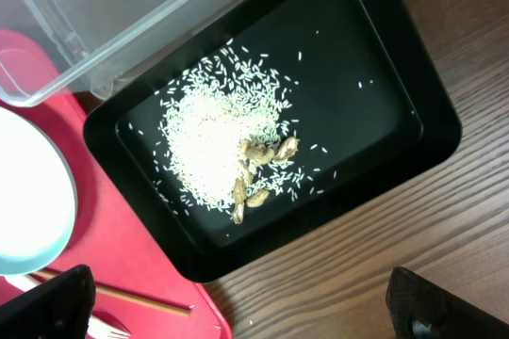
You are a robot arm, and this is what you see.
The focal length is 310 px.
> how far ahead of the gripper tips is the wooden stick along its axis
about 7.1 in
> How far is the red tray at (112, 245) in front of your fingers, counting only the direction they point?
about 7.6 in
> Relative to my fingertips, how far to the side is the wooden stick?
left 4.4 in
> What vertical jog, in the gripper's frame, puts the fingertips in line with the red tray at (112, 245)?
down 5.6 in
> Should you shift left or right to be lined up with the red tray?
left
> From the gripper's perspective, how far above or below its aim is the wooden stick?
down 8.3 in
